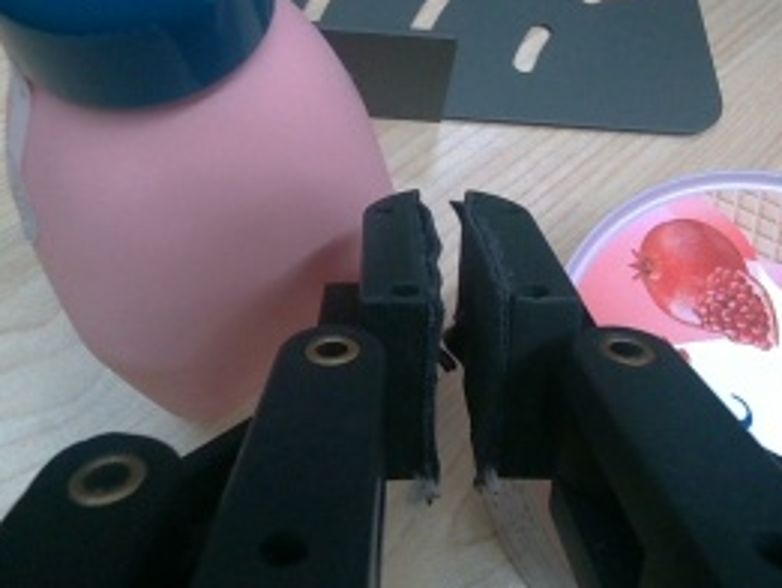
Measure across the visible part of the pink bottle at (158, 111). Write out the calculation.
Physical size: about 4.6 cm
Opposite edges: (12, 187), (315, 30)
Apparent size = sqrt((315 - 12)^2 + (187 - 30)^2) = 341 px
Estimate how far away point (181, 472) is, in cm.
6.1
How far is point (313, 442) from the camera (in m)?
0.06
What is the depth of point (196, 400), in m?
0.13
